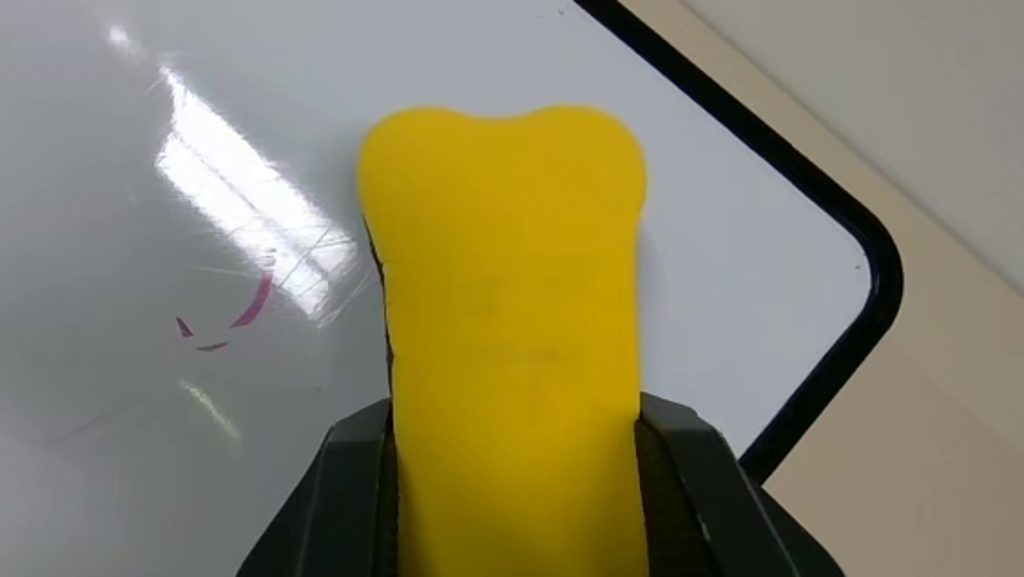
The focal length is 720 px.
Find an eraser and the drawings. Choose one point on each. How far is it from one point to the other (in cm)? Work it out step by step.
Eraser: at (508, 450), depth ≈ 8.6 cm
Drawings: at (261, 294), depth ≈ 11.4 cm
Gap across the image ≈ 4.2 cm
Depth gap = 11.4 - 8.6 = 2.8 cm
Straight-line distance = √(gap across the image² + depth gap²) = √(4.2² + 2.8²) = 5.0 cm
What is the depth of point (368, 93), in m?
0.120
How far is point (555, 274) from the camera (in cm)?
9.2
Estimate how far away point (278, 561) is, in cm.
6.7
